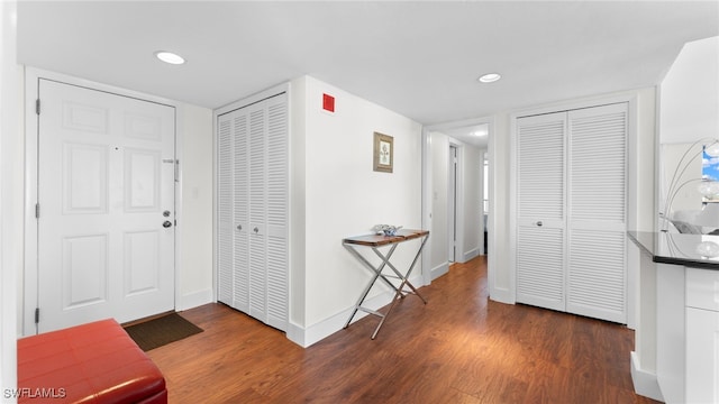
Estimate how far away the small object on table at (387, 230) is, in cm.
313.1
